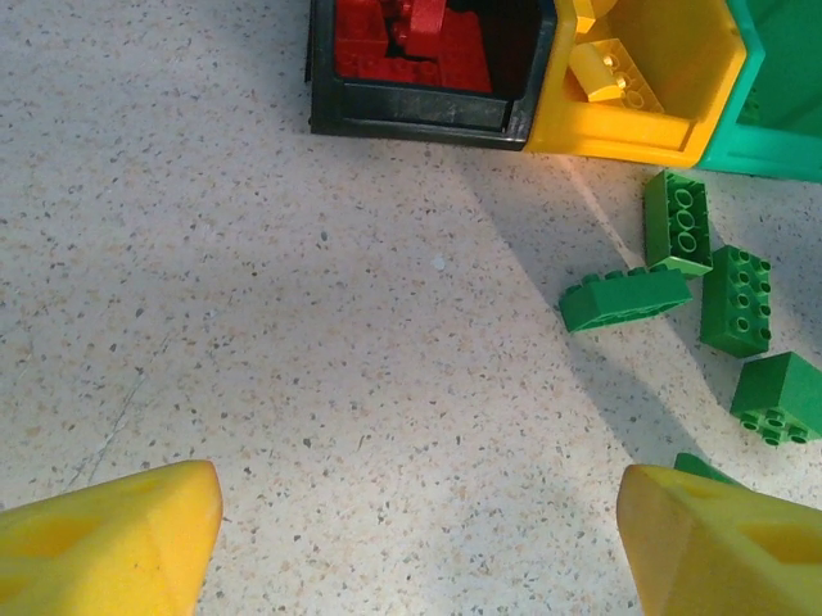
To be in line with the studded green brick at column 777, row 398, the fingertips should slide 19.6 cm right.
To be in line with the yellow bin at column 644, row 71, the fingertips should slide 15.5 cm right.
Looking down the gripper's axis, the fingertips are behind the yellow bin by 31.8 cm.
The range from the camera to the studded green brick at column 777, row 398 is 26.9 cm.
